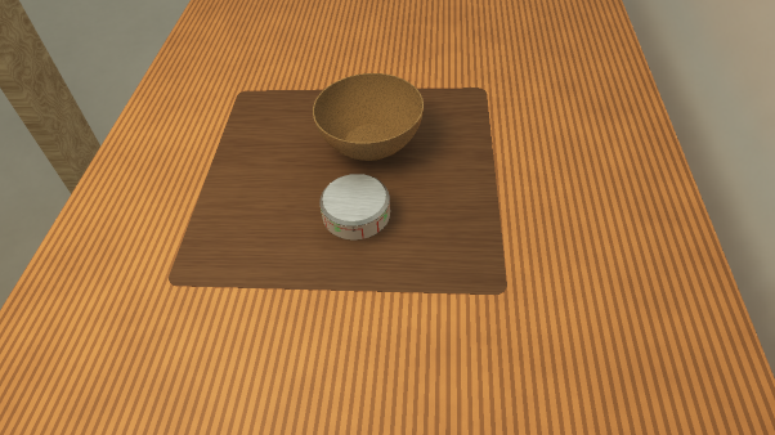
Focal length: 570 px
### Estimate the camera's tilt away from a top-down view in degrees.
40 deg

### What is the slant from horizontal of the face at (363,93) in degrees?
65 deg

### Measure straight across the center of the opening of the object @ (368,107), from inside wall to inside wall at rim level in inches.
5.7 inches

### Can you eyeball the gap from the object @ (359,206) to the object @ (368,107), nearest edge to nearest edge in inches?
1.0 inches

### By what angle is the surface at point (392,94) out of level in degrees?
66 deg

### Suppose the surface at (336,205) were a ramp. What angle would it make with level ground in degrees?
0 deg

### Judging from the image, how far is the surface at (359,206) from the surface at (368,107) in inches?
8.0 inches

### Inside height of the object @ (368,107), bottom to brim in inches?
2.5 inches

